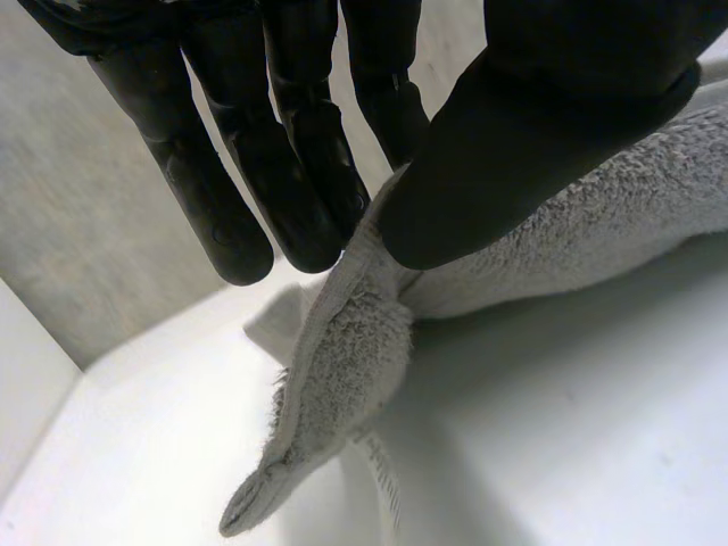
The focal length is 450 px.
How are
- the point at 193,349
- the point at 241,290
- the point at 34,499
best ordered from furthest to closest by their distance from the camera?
the point at 241,290 → the point at 193,349 → the point at 34,499

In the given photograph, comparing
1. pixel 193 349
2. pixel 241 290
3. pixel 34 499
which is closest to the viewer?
pixel 34 499

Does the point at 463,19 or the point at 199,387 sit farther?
the point at 463,19

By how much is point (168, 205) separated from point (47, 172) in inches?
5.79

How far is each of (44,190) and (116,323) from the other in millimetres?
198

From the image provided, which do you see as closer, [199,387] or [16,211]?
[199,387]

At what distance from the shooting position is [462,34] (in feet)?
2.226

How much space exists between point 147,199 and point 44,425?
301 millimetres

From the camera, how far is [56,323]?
2.002 feet

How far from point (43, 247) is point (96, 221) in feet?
0.241

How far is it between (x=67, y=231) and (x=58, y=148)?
0.106 meters

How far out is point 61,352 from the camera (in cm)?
60.2

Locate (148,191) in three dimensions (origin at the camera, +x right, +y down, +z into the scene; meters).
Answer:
(-0.295, -0.116, 0.605)

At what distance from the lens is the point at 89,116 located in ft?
1.843

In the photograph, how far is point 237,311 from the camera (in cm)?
56.8

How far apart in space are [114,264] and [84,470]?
0.319 metres

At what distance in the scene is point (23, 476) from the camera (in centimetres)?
41.5

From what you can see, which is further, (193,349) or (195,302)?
(195,302)

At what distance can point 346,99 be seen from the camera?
652mm

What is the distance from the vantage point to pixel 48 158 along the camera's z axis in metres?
0.560

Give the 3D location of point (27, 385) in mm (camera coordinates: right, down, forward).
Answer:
(-385, 124, 505)

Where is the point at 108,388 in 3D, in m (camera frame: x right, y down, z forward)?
(-0.298, 0.130, 0.515)

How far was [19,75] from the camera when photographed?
53.0 cm
